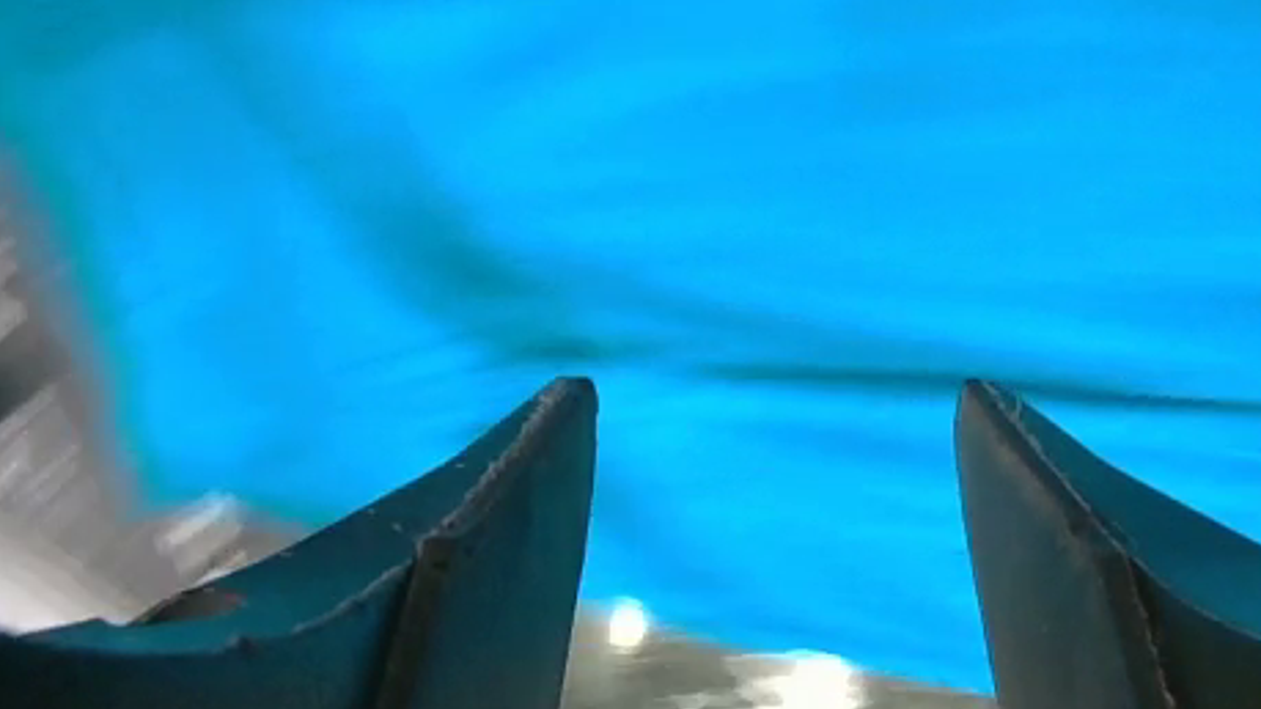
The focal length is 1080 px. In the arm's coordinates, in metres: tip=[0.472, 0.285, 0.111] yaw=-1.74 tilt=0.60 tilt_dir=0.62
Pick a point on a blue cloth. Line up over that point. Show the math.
Blue cloth: at (1243, 149)
Spot straight below the gripper: (975, 170)
Gap right in the image ≈ 0.051 m
Gap up in the image ≈ 0.013 m
Image right, in the arm's axes = (cos(yaw), sin(yaw)) = (cos(-1.74), sin(-1.74)) = (-0.168, -0.986)
Image up, in the arm's axes = (-sin(yaw), cos(yaw)) = (0.986, -0.168)
Move = gap right × image right + gap up × image up = 0.051 × (-0.168, -0.986) + 0.013 × (0.986, -0.168) = (0.004, -0.052) m
New position = tip + move = (0.472, 0.285) + (0.004, -0.052) = (0.476, 0.233) m
Length of the move = √(0.004² + (-0.052)²) = 0.052 m
Lined up to begin with (within 0.02 m)? 0.052 ≥ 0.02, so no
